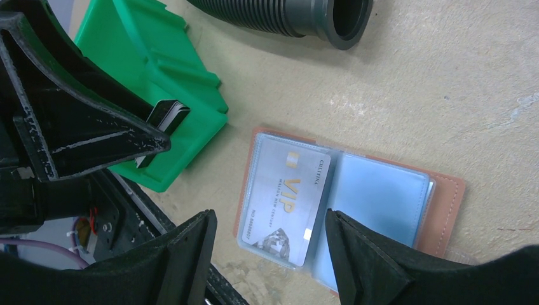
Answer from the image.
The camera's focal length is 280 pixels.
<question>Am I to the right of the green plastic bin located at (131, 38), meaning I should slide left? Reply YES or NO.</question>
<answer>YES</answer>
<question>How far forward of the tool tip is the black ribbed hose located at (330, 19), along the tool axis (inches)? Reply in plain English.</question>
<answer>Moving straight along its axis, the tool tip reaches the level of the black ribbed hose located at (330, 19) after 3.4 in.</answer>
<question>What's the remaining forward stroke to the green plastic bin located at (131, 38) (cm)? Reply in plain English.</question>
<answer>To be level with the green plastic bin located at (131, 38), the gripper must still advance 14.6 cm.</answer>
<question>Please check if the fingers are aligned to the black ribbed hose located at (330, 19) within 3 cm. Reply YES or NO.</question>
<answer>NO</answer>
